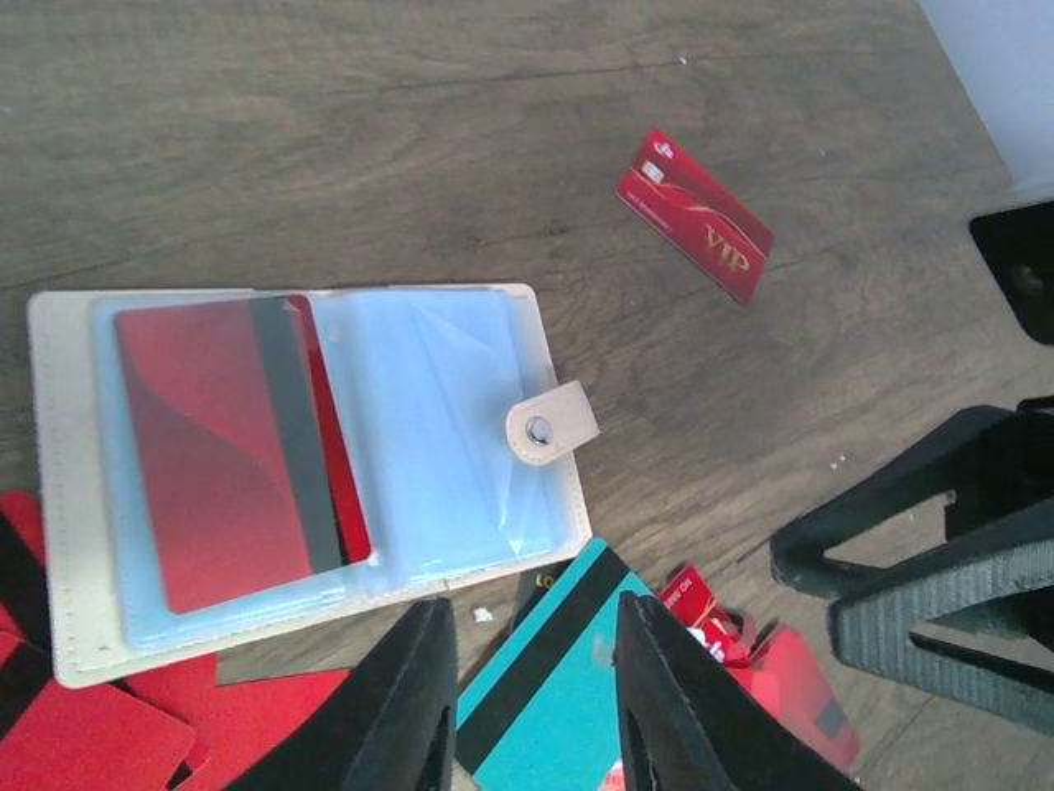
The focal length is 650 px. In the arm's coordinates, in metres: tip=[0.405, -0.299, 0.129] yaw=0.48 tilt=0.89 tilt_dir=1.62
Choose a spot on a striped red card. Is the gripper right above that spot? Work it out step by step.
Striped red card: at (231, 454)
Where the gripper would land: (358, 636)
Gap right in the image ≈ -0.042 m
Gap up in the image ≈ 0.049 m
Image right, in the arm's axes = (cos(yaw), sin(yaw)) = (cos(0.48), sin(0.48)) = (0.887, 0.462)
Image up, in the arm's axes = (-sin(yaw), cos(yaw)) = (-0.462, 0.887)
Move = gap right * image right + gap up * image up = -0.042 * (0.887, 0.462) + 0.049 * (-0.462, 0.887) = (-0.060, 0.024) m
New position = tip + move = (0.405, -0.299) + (-0.060, 0.024) = (0.345, -0.275) m
Length of the move = sqrt((-0.060)^2 + 0.024^2) = 0.065 m
Lined up (within 0.02 m)? 0.065 >= 0.02, so no
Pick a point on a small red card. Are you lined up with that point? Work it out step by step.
Small red card: at (695, 215)
Where the gripper would land: (358, 636)
Gap right in the image ≈ 0.145 m
Gap up in the image ≈ 0.193 m
Image right, in the arm's axes = (cos(yaw), sin(yaw)) = (cos(0.48), sin(0.48)) = (0.887, 0.462)
Image up, in the arm's axes = (-sin(yaw), cos(yaw)) = (-0.462, 0.887)
Move = gap right * image right + gap up * image up = 0.145 * (0.887, 0.462) + 0.193 * (-0.462, 0.887) = (0.039, 0.238) m
New position = tip + move = (0.405, -0.299) + (0.039, 0.238) = (0.444, -0.061) m
Length of the move = sqrt(0.039^2 + 0.238^2) = 0.241 m
Lined up (within 0.02 m)? 0.241 >= 0.02, so no
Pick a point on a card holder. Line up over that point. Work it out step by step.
Card holder: at (66, 495)
Where the gripper would land: (358, 636)
Gap right in the image ≈ -0.079 m
Gap up in the image ≈ 0.034 m
Image right, in the arm's axes = (cos(yaw), sin(yaw)) = (cos(0.48), sin(0.48)) = (0.887, 0.462)
Image up, in the arm's axes = (-sin(yaw), cos(yaw)) = (-0.462, 0.887)
Move = gap right * image right + gap up * image up = -0.079 * (0.887, 0.462) + 0.034 * (-0.462, 0.887) = (-0.086, -0.006) m
New position = tip + move = (0.405, -0.299) + (-0.086, -0.006) = (0.319, -0.305) m
Length of the move = sqrt((-0.086)^2 + (-0.006)^2) = 0.086 m
Lined up before the move (within 0.02 m)? 0.086 >= 0.02, so no
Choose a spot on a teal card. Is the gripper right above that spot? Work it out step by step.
Teal card: at (560, 659)
Where the gripper would land: (358, 636)
Gap right in the image ≈ 0.068 m
Gap up in the image ≈ -0.007 m
Image right, in the arm's axes = (cos(yaw), sin(yaw)) = (cos(0.48), sin(0.48)) = (0.887, 0.462)
Image up, in the arm's axes = (-sin(yaw), cos(yaw)) = (-0.462, 0.887)
Move = gap right * image right + gap up * image up = 0.068 * (0.887, 0.462) + (-0.007) * (-0.462, 0.887) = (0.064, 0.025) m
New position = tip + move = (0.405, -0.299) + (0.064, 0.025) = (0.469, -0.274) m
Length of the move = sqrt(0.064^2 + 0.025^2) = 0.069 m
Lined up (within 0.02 m)? 0.069 >= 0.02, so no
